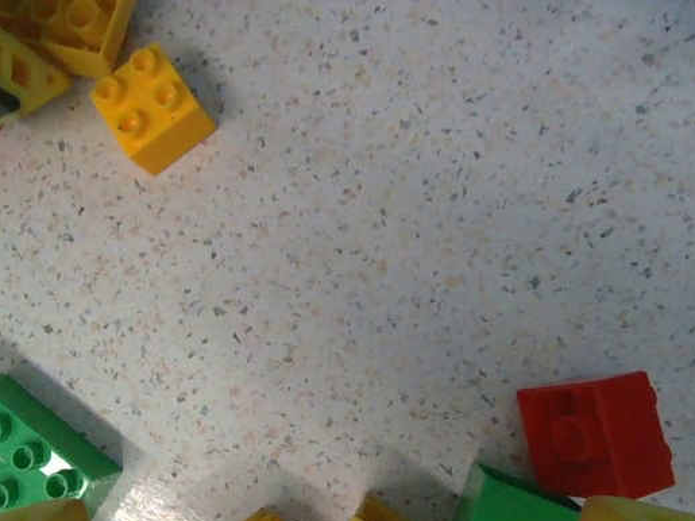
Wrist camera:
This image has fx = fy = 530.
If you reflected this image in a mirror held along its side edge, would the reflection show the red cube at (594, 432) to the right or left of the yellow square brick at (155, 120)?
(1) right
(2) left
(2) left
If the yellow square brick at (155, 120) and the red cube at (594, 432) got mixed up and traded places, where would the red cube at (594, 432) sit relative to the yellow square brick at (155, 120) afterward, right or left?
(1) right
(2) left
(2) left
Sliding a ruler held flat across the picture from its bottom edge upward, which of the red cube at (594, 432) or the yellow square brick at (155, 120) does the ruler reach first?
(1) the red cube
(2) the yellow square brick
(1) the red cube
